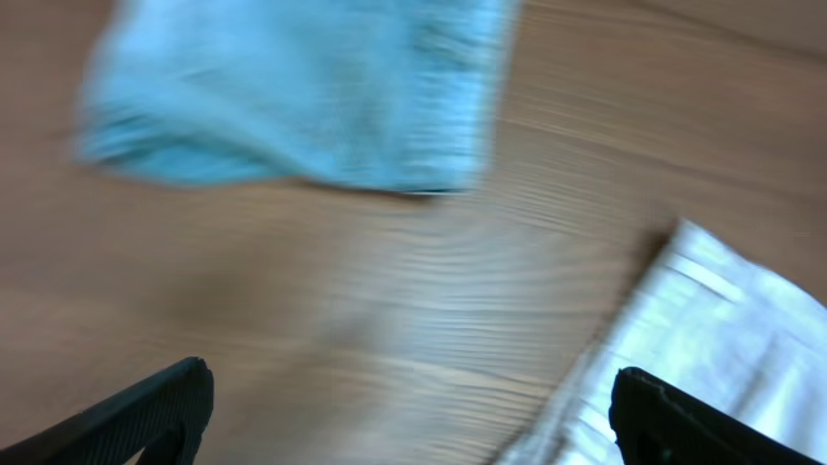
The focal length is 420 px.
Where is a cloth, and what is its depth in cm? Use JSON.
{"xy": [328, 91], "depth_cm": 30.6}
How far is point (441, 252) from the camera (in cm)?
33.6
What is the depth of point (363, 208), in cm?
33.2
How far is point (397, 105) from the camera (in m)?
0.309
